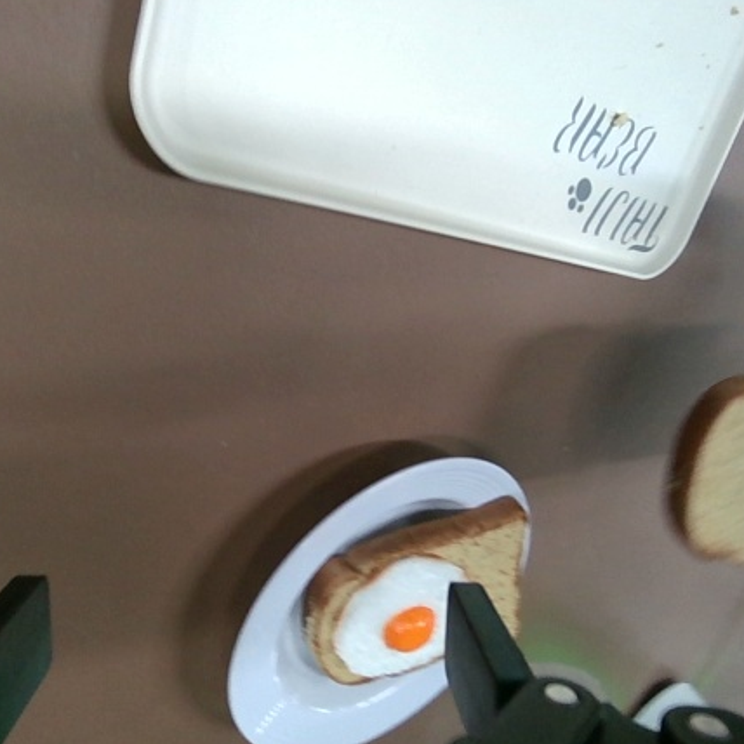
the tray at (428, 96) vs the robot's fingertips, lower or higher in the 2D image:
Higher
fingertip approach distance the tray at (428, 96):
16 cm
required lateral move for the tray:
Right
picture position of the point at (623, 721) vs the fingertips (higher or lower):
Lower
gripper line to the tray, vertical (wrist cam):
17 cm up
